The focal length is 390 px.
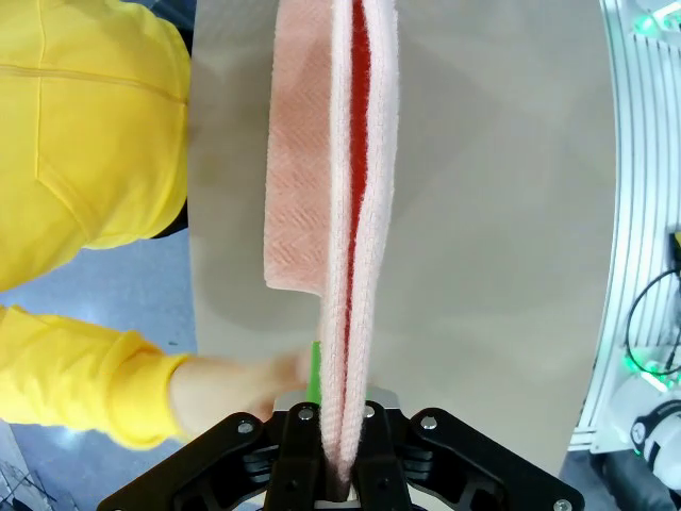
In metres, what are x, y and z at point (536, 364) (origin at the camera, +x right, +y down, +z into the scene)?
(0.276, 0.144, 0.481)

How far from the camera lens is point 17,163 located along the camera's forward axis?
26.8 cm

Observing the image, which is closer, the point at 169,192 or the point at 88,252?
the point at 169,192

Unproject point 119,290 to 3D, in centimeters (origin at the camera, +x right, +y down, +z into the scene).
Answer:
(-104.2, 13.4, 161.9)

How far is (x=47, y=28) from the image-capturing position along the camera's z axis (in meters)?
0.26

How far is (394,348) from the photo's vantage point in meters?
0.51

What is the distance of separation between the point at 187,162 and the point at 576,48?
0.57 metres

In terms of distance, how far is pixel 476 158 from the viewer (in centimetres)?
44.9

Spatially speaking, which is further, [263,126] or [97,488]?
[97,488]

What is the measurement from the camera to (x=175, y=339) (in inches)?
63.03

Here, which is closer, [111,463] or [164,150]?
[164,150]

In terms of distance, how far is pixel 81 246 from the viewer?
408 mm

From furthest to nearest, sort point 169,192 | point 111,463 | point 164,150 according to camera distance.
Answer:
point 111,463
point 169,192
point 164,150

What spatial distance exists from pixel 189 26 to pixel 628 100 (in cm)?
131.3

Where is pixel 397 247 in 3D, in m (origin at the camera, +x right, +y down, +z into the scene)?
(0.073, -0.018, 0.487)

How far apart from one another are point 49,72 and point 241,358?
18.15 inches

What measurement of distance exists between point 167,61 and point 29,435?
3156 mm

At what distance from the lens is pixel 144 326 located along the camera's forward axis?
1626 mm

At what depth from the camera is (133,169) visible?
429 mm

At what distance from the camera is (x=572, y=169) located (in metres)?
0.43

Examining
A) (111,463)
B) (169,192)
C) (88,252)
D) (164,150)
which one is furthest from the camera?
(111,463)

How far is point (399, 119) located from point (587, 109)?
258 millimetres

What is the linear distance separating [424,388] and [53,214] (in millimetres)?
515
